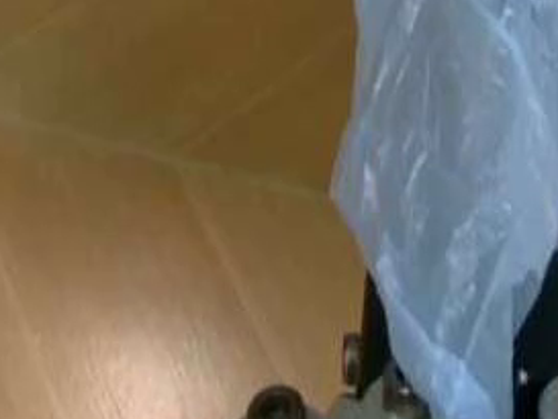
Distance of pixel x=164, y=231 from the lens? 55.7 cm
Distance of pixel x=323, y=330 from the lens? 52.5 cm
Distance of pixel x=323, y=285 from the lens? 53.5 cm
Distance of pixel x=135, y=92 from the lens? 59.0 cm
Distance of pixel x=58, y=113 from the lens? 59.0 cm
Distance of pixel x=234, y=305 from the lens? 53.6 cm
